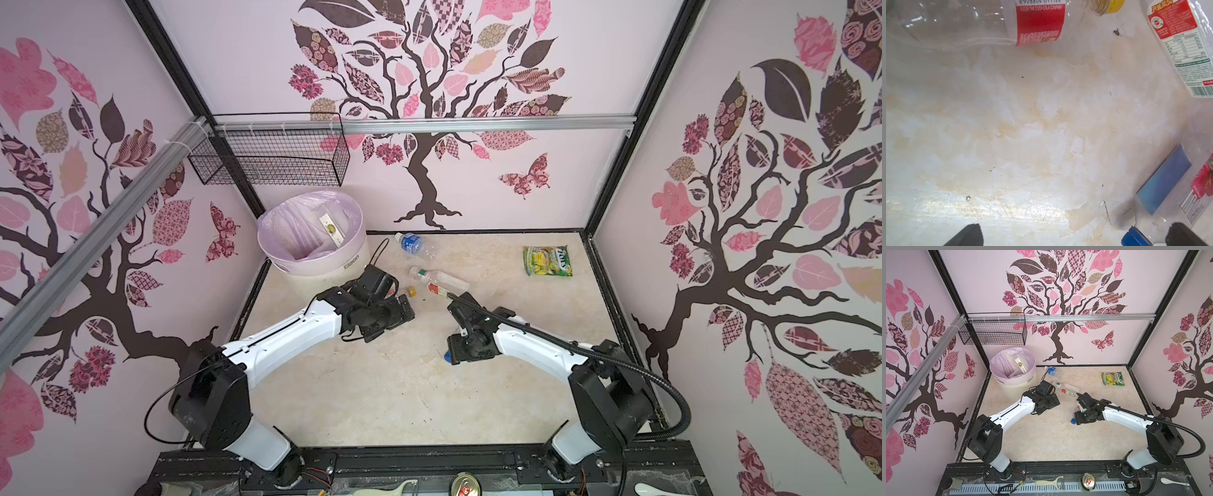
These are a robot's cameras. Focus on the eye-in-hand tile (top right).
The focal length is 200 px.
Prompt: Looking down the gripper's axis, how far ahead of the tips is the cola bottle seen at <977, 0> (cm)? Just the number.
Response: 6.3

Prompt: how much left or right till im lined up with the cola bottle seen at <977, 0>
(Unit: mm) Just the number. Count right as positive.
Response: -51

